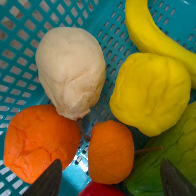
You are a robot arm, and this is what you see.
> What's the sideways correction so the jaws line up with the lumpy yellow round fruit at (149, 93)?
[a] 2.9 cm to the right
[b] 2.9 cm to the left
a
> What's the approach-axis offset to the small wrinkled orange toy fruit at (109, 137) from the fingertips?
2.0 cm.
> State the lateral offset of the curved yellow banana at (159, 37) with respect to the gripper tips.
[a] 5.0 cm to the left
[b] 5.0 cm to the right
b
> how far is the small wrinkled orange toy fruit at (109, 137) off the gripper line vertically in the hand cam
0.6 cm up.
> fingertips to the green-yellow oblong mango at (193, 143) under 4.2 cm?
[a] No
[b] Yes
a
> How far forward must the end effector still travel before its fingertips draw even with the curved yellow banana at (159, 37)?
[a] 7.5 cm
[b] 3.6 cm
a
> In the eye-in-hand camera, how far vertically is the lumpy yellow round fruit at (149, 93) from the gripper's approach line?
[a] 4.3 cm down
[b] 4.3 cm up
b
